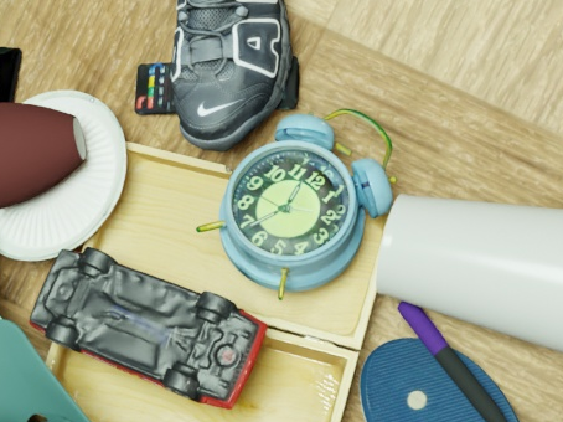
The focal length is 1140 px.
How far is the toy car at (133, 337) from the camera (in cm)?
90.2
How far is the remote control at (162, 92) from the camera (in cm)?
96.6
